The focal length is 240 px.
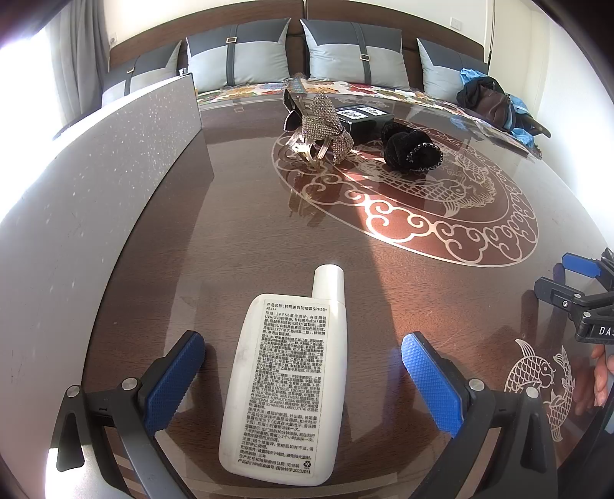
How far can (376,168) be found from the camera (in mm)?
220

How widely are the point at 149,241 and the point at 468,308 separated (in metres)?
0.240

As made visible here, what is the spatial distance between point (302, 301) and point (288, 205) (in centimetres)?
9.7

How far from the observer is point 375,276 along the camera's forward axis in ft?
0.461

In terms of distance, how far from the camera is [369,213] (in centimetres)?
17.6

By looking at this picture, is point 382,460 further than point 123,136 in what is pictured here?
No

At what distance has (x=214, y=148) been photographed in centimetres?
25.9

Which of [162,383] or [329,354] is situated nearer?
[162,383]

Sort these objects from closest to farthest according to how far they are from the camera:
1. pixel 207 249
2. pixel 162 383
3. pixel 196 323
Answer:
pixel 162 383 < pixel 196 323 < pixel 207 249

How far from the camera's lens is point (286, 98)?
0.167 m

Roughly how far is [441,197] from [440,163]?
3.4 centimetres

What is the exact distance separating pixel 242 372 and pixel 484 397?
9.4 cm

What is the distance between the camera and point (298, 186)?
0.198 m

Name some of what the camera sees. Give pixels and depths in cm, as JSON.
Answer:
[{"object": "bench", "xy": [238, 238], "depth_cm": 16.1}, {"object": "white sunscreen bottle", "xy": [286, 388], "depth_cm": 8.8}]

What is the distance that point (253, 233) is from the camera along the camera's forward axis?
0.537ft

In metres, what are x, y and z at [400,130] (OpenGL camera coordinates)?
(0.113, 0.155, -0.220)

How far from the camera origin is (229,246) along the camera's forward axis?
15.7cm

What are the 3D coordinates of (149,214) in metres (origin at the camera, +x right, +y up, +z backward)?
(-0.141, 0.048, -0.184)
